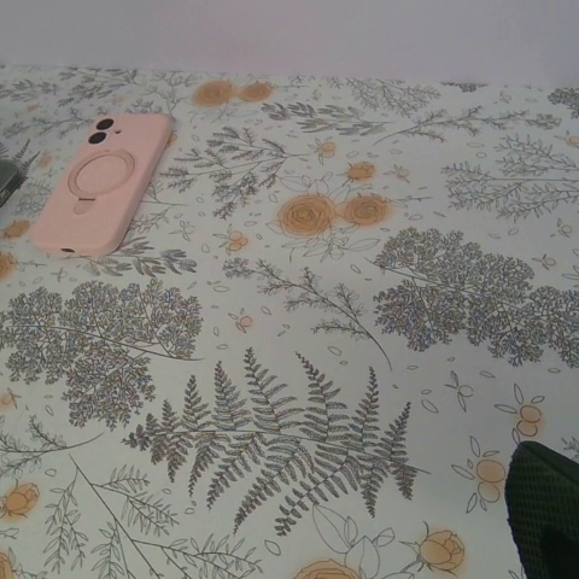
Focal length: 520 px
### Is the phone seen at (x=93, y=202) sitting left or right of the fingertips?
left

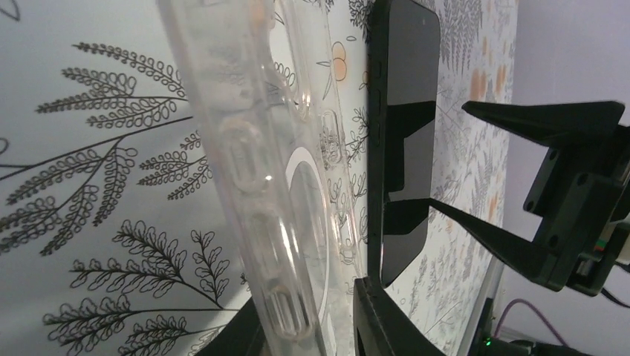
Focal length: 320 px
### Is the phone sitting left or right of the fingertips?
right

